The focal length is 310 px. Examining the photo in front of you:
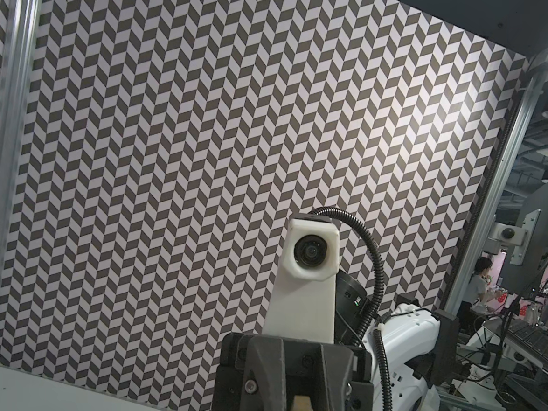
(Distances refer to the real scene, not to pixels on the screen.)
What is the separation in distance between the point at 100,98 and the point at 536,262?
0.925 m

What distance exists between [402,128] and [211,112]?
41.8cm

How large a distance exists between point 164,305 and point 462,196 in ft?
2.421

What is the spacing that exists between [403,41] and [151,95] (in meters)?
0.544

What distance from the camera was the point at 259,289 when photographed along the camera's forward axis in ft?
2.387

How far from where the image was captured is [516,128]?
694 mm

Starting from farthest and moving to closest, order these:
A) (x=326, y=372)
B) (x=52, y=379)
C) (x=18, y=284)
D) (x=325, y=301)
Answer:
(x=18, y=284) → (x=52, y=379) → (x=325, y=301) → (x=326, y=372)

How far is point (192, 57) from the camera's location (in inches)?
28.25

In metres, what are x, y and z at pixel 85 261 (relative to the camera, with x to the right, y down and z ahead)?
(-0.426, 0.127, 0.722)

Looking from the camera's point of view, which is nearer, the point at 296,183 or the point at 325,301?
the point at 325,301

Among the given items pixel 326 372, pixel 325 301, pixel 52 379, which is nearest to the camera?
pixel 326 372

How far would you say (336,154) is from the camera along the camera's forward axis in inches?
28.25

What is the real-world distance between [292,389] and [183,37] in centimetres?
70.7

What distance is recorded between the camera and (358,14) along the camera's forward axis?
0.714 m

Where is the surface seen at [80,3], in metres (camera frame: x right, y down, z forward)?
(-0.375, -0.359, 0.711)

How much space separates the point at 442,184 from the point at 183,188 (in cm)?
58.6

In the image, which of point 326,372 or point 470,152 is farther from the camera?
point 470,152

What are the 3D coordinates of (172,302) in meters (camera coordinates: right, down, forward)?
(-0.237, 0.221, 0.726)

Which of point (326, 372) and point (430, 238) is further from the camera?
point (430, 238)

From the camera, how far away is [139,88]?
719mm

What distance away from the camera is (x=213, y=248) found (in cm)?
72.6

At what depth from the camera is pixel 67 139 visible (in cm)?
71.8

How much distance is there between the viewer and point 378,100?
0.717 m
